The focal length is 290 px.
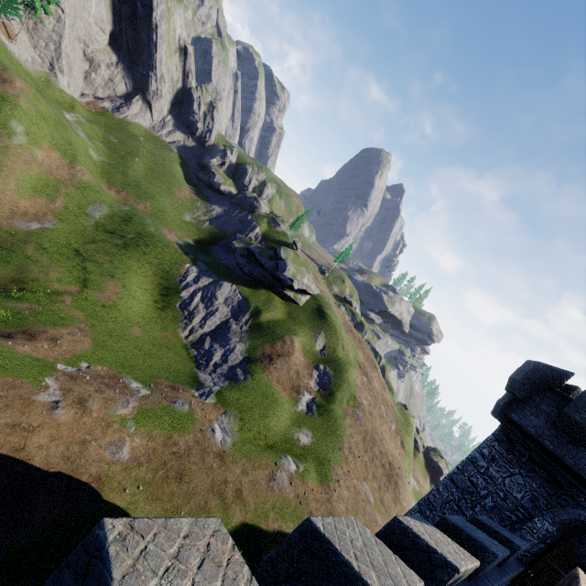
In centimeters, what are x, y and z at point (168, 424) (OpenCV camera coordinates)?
(-915, 962, 2145)

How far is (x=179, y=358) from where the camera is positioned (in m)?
33.6

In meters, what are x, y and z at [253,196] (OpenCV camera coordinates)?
(-8.98, -21.78, 66.06)

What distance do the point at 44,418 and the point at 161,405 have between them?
26.1 feet

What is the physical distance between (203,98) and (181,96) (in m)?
5.30

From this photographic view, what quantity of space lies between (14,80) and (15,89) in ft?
5.34

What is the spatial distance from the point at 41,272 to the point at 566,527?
1653 inches

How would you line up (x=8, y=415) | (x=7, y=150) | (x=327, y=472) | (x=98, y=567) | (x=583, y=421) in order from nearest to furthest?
(x=98, y=567) < (x=583, y=421) < (x=8, y=415) < (x=327, y=472) < (x=7, y=150)

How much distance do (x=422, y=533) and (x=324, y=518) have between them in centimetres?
293

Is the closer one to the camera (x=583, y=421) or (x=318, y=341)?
(x=583, y=421)

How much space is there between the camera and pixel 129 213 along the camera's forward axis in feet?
151

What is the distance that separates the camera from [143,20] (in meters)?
60.6

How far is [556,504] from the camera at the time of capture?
10.8 meters

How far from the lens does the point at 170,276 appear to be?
43375mm

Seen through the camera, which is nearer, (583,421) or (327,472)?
(583,421)

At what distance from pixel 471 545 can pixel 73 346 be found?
28495 mm

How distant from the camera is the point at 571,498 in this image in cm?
1060

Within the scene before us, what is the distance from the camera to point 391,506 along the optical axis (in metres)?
30.2

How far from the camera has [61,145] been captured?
43.1 meters

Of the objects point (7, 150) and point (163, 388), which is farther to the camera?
point (7, 150)

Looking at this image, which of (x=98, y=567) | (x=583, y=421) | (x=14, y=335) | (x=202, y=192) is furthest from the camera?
(x=202, y=192)

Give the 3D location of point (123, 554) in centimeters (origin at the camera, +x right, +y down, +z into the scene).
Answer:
(-139, 215, 240)

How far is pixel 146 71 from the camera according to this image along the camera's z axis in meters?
63.1
